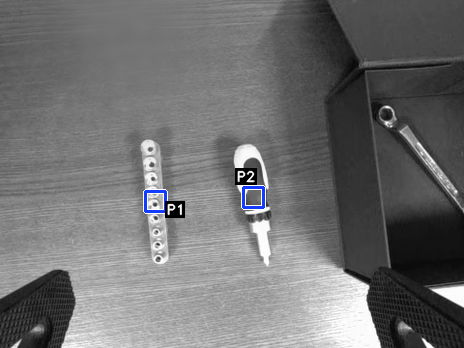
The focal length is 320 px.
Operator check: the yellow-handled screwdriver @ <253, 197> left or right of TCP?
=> right
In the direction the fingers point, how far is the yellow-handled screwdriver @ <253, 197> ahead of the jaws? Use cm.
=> roughly 18.6 centimetres
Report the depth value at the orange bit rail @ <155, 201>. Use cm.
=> roughly 30.3 centimetres
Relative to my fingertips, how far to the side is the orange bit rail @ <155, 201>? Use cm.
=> left 6.5 centimetres
